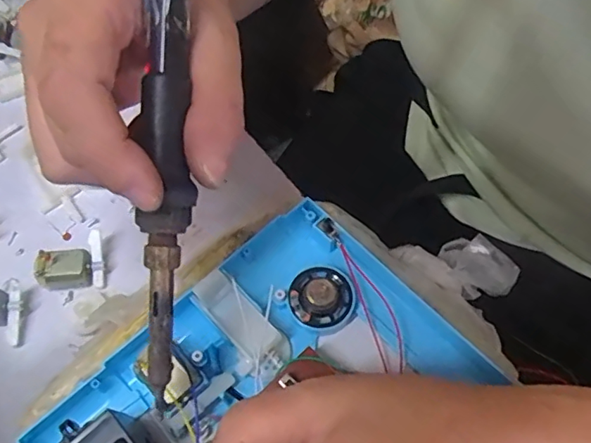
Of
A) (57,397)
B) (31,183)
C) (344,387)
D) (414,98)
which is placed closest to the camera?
(344,387)

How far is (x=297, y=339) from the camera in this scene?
0.23 m

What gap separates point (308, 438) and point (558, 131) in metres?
0.16

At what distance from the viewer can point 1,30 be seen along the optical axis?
1.129 ft

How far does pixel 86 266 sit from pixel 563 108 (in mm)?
235

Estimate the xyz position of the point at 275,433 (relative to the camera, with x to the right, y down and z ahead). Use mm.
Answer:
(-7, 70, 173)

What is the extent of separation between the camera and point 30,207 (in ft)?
0.99

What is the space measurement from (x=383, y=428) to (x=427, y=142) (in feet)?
0.82

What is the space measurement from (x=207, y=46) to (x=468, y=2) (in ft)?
0.37

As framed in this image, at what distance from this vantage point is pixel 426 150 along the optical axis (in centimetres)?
36.7

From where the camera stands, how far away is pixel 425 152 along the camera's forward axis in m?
0.37

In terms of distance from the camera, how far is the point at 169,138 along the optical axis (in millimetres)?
180

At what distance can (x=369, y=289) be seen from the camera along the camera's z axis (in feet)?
0.79

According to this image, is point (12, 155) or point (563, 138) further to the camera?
point (12, 155)

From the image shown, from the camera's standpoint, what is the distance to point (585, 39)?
197 millimetres

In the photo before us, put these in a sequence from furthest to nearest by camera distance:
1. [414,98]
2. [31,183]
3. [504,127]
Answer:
[414,98] → [31,183] → [504,127]

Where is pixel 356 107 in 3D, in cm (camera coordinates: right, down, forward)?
(4.9, -9.2, 42.8)

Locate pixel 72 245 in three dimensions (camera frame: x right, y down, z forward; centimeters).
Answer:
(-12.6, 1.4, 29.1)

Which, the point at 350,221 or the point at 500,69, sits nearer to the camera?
the point at 500,69

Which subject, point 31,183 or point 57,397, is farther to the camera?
point 31,183

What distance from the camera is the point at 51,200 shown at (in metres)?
0.30

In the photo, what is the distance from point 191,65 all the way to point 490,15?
0.12 meters

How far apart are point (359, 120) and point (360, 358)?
23.6 cm
